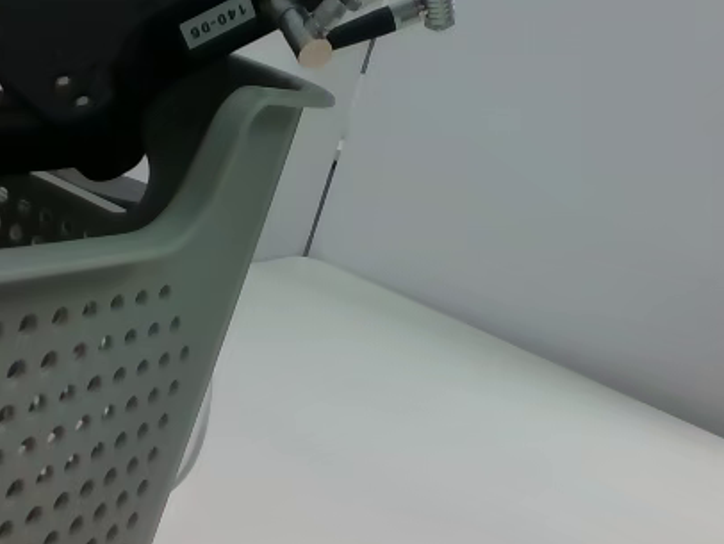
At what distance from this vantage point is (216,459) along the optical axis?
1.620 feet

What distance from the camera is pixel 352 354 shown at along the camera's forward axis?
0.69m

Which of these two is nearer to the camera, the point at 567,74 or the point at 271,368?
the point at 271,368

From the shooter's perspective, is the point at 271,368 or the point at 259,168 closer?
the point at 259,168

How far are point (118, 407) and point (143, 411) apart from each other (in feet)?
0.04

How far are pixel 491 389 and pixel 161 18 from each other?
0.48 meters

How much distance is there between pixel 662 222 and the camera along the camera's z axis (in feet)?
2.66

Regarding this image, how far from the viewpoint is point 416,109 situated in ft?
2.84

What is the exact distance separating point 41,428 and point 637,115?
2.140 ft

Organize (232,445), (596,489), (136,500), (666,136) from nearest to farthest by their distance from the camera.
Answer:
(136,500) < (232,445) < (596,489) < (666,136)

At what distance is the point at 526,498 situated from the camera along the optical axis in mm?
567

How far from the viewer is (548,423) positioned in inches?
27.14

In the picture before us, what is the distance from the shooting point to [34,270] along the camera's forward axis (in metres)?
0.20

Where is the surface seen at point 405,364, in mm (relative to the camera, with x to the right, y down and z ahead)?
(28, 60, 706)

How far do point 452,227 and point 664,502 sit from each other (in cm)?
30.9

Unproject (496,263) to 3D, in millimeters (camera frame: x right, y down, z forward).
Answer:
(106, -7, 856)

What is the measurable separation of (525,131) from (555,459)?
298 mm

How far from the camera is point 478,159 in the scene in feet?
2.80

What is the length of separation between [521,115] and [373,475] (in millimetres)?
394

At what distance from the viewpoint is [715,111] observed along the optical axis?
0.79 m

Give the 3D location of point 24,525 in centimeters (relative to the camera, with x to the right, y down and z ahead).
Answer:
(-7.5, 5.6, 24.5)

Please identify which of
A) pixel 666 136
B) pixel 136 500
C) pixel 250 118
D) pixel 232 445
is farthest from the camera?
pixel 666 136
